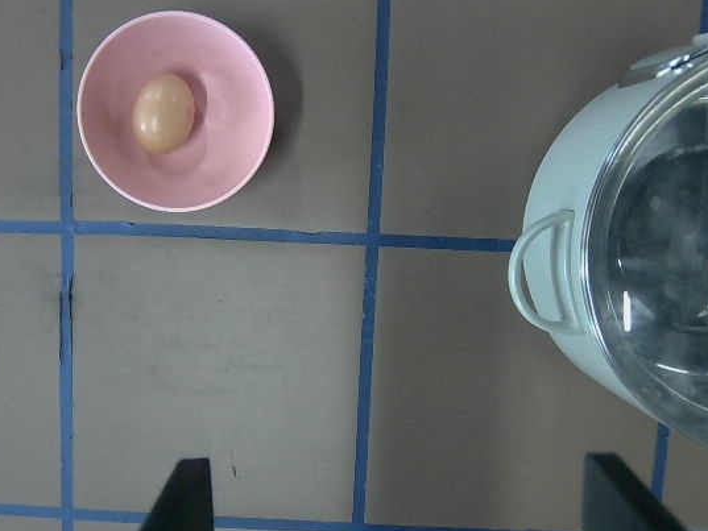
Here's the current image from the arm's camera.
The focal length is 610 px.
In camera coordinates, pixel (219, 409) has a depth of 19.4 inches.
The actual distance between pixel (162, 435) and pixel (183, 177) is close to 8.3 inches.
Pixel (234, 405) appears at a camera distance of 19.4 inches.
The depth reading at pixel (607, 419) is 19.4 inches.
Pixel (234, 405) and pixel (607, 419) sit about 11.8 inches from each other.
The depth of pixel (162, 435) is 19.6 inches.
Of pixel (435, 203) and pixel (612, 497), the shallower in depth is pixel (612, 497).
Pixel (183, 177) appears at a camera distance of 17.9 inches.
